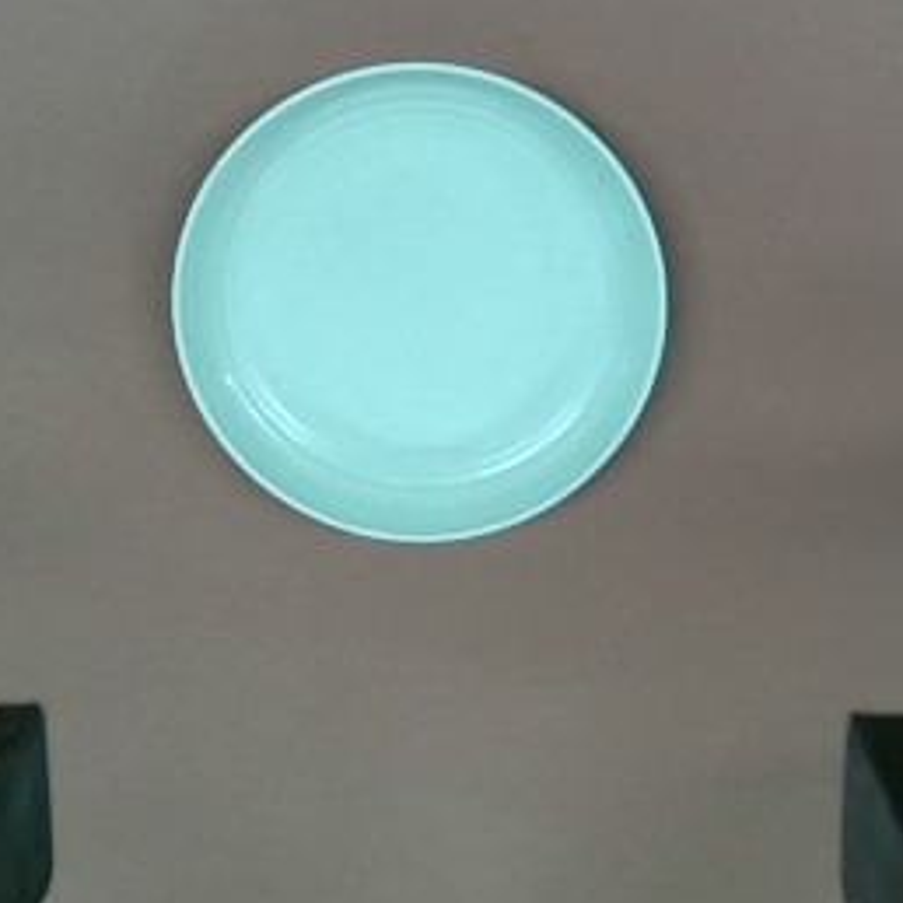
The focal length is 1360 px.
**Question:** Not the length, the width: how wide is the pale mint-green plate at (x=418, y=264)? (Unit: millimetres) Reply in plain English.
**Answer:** The pale mint-green plate at (x=418, y=264) measures 199 mm across.

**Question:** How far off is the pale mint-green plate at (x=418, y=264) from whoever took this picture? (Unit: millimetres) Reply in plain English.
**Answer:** The pale mint-green plate at (x=418, y=264) lies at roughly 561 mm from the camera.

